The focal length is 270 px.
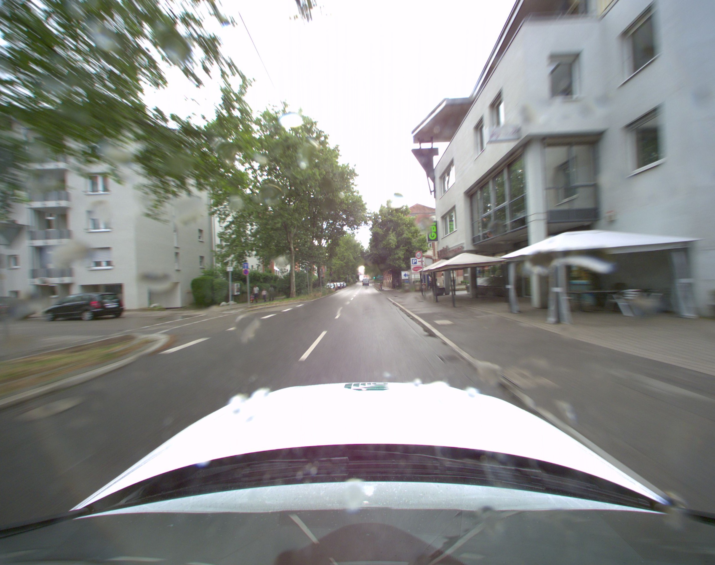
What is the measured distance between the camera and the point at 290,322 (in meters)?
10.4

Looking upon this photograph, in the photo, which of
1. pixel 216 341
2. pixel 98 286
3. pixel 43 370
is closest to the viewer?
pixel 43 370

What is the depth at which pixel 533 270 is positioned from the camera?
34.8ft

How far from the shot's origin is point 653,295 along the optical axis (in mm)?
8521

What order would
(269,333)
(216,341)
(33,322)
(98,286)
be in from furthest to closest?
(98,286), (33,322), (269,333), (216,341)

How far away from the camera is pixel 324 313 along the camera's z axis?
1301 cm

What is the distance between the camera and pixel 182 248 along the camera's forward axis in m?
24.1

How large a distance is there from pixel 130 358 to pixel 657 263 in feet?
47.0

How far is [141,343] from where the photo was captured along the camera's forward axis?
21.8 ft

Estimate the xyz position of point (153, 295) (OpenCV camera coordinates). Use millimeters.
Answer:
(-17952, 1210, 22966)

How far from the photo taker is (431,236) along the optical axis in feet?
74.3

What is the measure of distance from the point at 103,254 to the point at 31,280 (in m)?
5.04

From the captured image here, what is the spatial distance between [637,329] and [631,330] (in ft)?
0.64

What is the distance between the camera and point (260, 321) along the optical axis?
10560 millimetres

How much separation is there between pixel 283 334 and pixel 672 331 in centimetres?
949

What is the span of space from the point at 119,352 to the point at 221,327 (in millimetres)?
3906

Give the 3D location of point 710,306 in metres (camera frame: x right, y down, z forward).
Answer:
(9.68, 0.70, 7.45)

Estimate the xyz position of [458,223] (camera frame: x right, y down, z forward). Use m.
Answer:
(6.39, -3.77, 17.87)

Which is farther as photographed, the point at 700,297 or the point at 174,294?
the point at 174,294

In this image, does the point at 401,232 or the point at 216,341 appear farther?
the point at 401,232

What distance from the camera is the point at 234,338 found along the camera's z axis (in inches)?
297

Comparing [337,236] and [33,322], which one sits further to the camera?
[337,236]

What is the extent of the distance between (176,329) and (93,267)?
15.4 m
